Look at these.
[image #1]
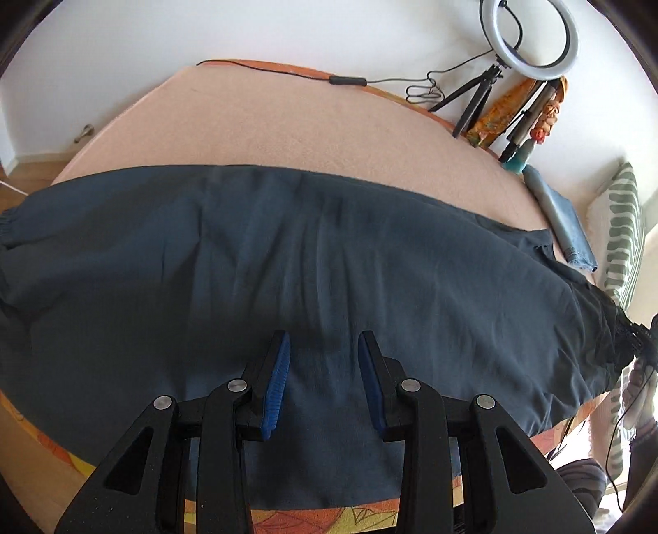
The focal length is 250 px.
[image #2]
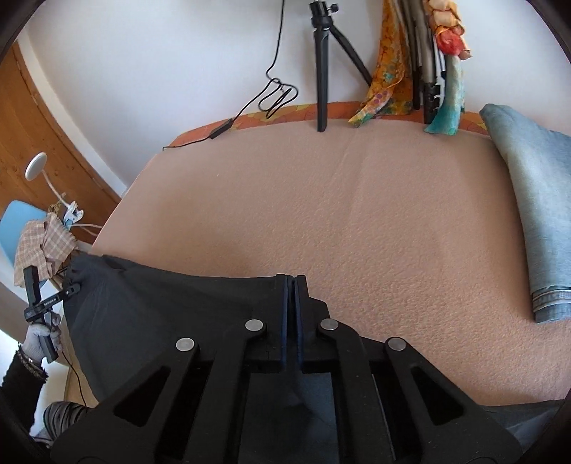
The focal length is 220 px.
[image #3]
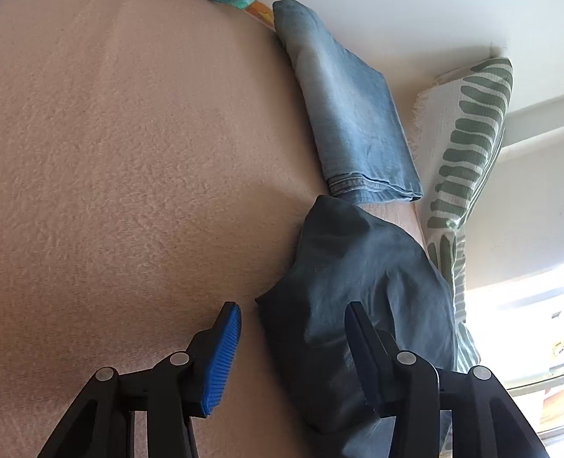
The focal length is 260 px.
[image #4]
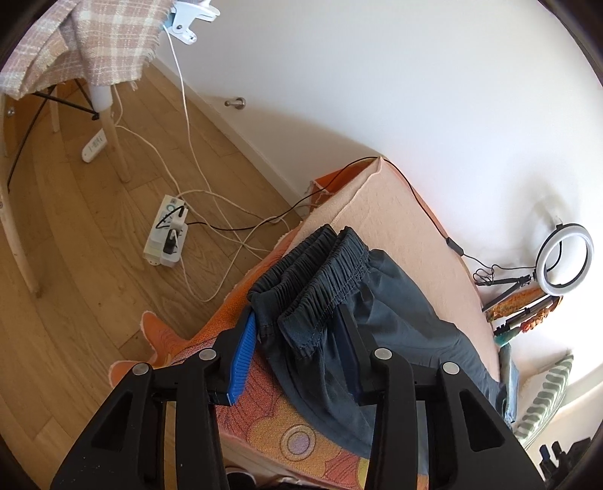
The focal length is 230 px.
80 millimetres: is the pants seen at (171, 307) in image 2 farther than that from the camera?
yep
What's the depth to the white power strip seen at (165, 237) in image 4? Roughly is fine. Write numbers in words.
three hundred ninety-two millimetres
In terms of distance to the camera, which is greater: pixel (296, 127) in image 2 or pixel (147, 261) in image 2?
pixel (296, 127) in image 2
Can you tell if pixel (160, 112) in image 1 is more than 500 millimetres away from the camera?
nope
